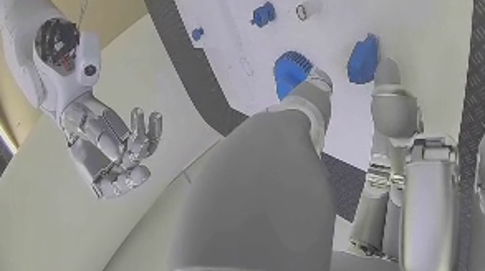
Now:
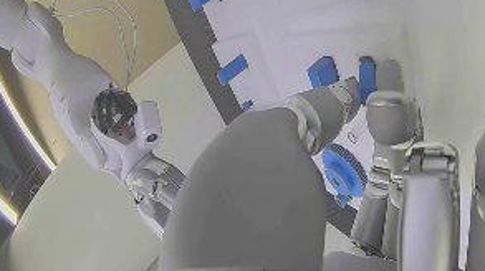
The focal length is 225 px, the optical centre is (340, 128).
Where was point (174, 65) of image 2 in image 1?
[139, 37]
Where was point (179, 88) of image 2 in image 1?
[144, 62]
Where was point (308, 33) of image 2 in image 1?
out of view
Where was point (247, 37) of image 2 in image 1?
out of view
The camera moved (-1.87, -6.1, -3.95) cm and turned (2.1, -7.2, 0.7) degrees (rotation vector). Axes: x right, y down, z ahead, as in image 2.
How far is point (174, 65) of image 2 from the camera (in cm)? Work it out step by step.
Match in image 1: (139, 37)
Lens distortion: too large to triangulate
Depth by eye ≈ 115.5 cm
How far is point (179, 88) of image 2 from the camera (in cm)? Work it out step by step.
Match in image 1: (144, 62)
Lens distortion: too large to triangulate
Depth by eye ≈ 120.1 cm
